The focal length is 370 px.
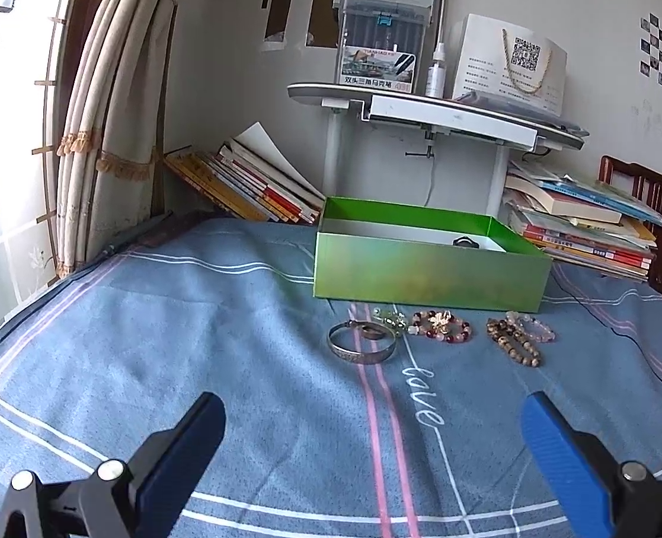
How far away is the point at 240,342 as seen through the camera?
0.304 m

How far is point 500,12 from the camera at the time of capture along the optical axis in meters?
0.605

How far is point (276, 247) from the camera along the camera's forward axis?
539mm

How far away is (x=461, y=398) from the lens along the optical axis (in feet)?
0.824

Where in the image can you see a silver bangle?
(363, 343)

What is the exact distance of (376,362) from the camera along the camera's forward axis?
0.953ft

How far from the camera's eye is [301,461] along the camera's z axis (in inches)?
7.54

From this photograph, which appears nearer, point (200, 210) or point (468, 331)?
point (468, 331)

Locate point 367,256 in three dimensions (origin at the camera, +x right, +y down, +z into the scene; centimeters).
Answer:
(3.7, -1.3, 37.3)

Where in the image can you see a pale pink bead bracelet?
(534, 328)

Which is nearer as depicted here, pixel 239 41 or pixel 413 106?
pixel 413 106

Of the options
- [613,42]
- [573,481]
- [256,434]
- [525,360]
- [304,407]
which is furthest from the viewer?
[613,42]

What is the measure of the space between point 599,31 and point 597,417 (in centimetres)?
94.4

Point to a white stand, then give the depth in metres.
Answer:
(431, 116), 0.447 metres

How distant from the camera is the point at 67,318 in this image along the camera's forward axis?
301 millimetres

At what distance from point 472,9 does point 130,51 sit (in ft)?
2.224

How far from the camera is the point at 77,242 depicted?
401 millimetres

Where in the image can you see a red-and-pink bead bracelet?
(441, 327)

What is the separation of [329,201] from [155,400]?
400 mm

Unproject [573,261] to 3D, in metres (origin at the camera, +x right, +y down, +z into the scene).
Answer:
(0.441, -0.019, 0.560)

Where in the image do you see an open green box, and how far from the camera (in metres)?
(431, 270), 0.377 metres

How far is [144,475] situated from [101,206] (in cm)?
45.6
